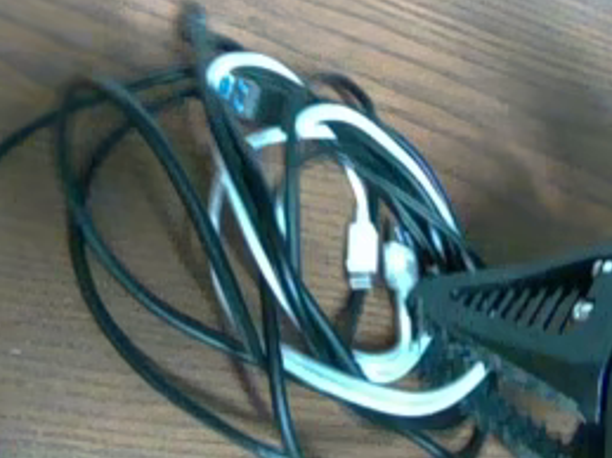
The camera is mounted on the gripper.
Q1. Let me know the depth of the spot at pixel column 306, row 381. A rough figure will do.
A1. 26 cm

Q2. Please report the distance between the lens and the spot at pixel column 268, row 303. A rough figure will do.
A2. 26 cm

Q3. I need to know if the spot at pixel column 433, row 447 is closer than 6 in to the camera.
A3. no

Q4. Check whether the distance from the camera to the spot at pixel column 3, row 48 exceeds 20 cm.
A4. yes

